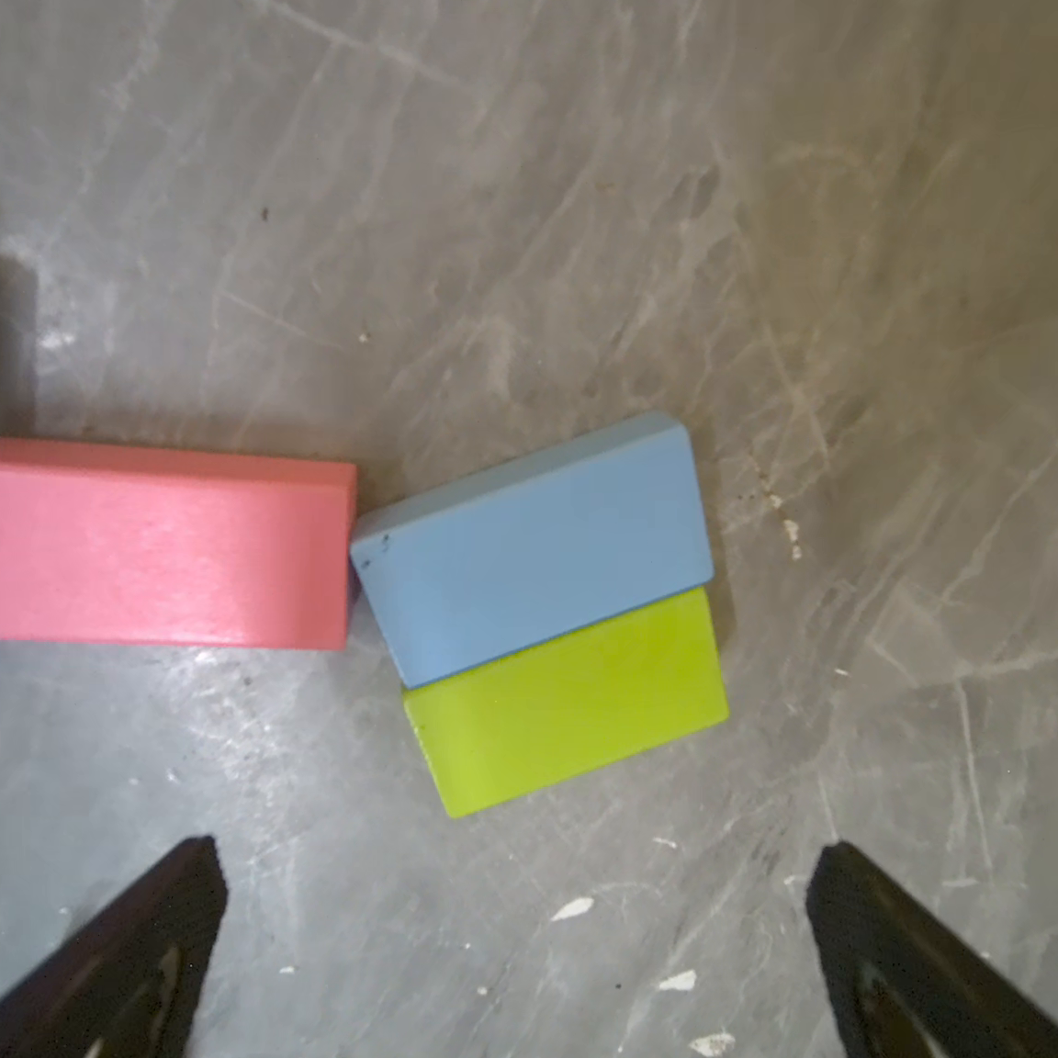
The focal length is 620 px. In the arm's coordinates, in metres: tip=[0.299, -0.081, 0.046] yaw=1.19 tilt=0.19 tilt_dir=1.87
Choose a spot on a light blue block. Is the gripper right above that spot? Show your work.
Light blue block: pixel (535, 547)
Where the gripper would land: (483, 751)
Error right in the picture ≈ 0.010 m
Error up in the picture ≈ 0.040 m
Picture right, in the arm's axes = (cos(yaw), sin(yaw)) = (cos(1.19), sin(1.19)) = (0.372, 0.928)
Picture up, in the arm's axes = (-sin(yaw), cos(yaw)) = (-0.928, 0.372)
Move = error right × picture right + error up × picture up = 0.010 × (0.372, 0.928) + 0.040 × (-0.928, 0.372) = (-0.033, 0.024) m
Goal = tip + move = (0.299, -0.081) + (-0.033, 0.024) = (0.266, -0.057) m
Length of the move = √((-0.033)² + 0.024²) = 0.041 m
Lined up (within 0.02 m)? 0.041 ≥ 0.02, so no
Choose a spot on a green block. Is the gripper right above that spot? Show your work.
Green block: pixel (574, 719)
Where the gripper would land: (483, 751)
Error right in the picture ≈ 0.018 m
Error up in the picture ≈ 0.005 m
Picture right, in the arm's axes = (cos(yaw), sin(yaw)) = (cos(1.19), sin(1.19)) = (0.372, 0.928)
Picture up, in the arm's axes = (-sin(yaw), cos(yaw)) = (-0.928, 0.372)
Move = error right × picture right + error up × picture up = 0.018 × (0.372, 0.928) + 0.005 × (-0.928, 0.372) = (0.002, 0.019) m
Goal = tip + move = (0.299, -0.081) + (0.002, 0.019) = (0.301, -0.062) m
Length of the move = √(0.002² + 0.019²) = 0.019 m
Lined up (within 0.02 m)? 0.019 < 0.02, so yes
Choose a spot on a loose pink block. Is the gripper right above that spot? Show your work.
Loose pink block: pixel (144, 547)
Where the gripper would land: (483, 751)
Error right in the picture ≈ -0.054 m
Error up in the picture ≈ 0.044 m
Picture right, in the arm's axes = (cos(yaw), sin(yaw)) = (cos(1.19), sin(1.19)) = (0.372, 0.928)
Picture up, in the arm's axes = (-sin(yaw), cos(yaw)) = (-0.928, 0.372)
Move = error right × picture right + error up × picture up = -0.054 × (0.372, 0.928) + 0.044 × (-0.928, 0.372) = (-0.061, -0.034) m
Goal = tip + move = (0.299, -0.081) + (-0.061, -0.034) = (0.238, -0.115) m
Length of the move = √((-0.061)² + (-0.034)²) = 0.070 m
Lined up (within 0.02 m)? 0.070 ≥ 0.02, so no
